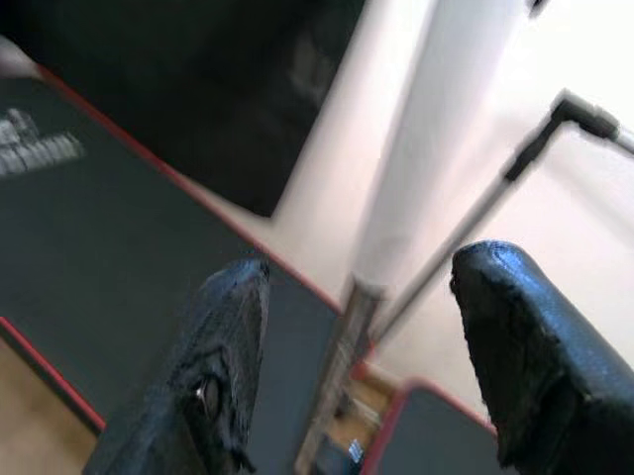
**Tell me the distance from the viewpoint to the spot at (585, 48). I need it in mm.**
About 481mm.

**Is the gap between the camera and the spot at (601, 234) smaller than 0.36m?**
no

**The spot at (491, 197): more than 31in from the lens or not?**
no

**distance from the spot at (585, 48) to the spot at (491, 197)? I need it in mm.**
About 206mm.

